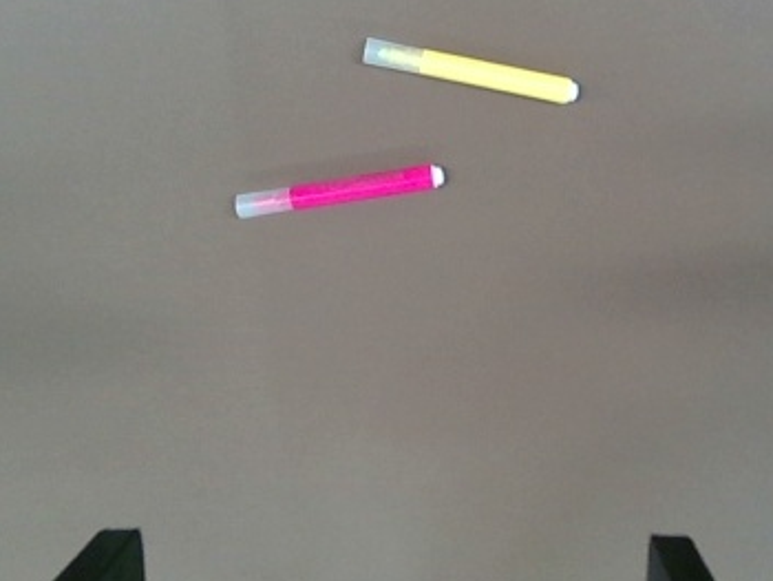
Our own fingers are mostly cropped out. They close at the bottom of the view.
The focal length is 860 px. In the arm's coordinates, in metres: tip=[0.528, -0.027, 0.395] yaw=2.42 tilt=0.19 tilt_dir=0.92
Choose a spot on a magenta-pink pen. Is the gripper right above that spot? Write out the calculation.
Magenta-pink pen: at (409, 180)
Going straight down, the gripper lands at: (430, 152)
Error right in the picture ~ -0.014 m
Error up in the picture ~ -0.016 m
Picture right, in the arm's axes = (cos(yaw), sin(yaw)) = (cos(2.42), sin(2.42)) = (-0.751, 0.661)
Picture up, in the arm's axes = (-sin(yaw), cos(yaw)) = (-0.661, -0.751)
Move = error right * picture right + error up * picture up = -0.014 * (-0.751, 0.661) + (-0.016) * (-0.661, -0.751) = (0.021, 0.003) m
New position = tip + move = (0.528, -0.027) + (0.021, 0.003) = (0.549, -0.024) m
Distance to move = sqrt(0.021**2 + 0.003**2) = 0.021 m
Lined up (within 0.02 m)? 0.021 >= 0.02, so no
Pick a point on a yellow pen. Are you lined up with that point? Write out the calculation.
Yellow pen: at (385, 54)
Going straight down, the gripper lands at: (430, 152)
Error right in the picture ~ -0.026 m
Error up in the picture ~ 0.063 m
Picture right, in the arm's axes = (cos(yaw), sin(yaw)) = (cos(2.42), sin(2.42)) = (-0.751, 0.661)
Picture up, in the arm's axes = (-sin(yaw), cos(yaw)) = (-0.661, -0.751)
Move = error right * picture right + error up * picture up = -0.026 * (-0.751, 0.661) + 0.063 * (-0.661, -0.751) = (-0.022, -0.064) m
New position = tip + move = (0.528, -0.027) + (-0.022, -0.064) = (0.506, -0.091) m
Distance to move = sqrt((-0.022)**2 + (-0.064)**2) = 0.068 m
Lined up (within 0.02 m)? 0.068 >= 0.02, so no
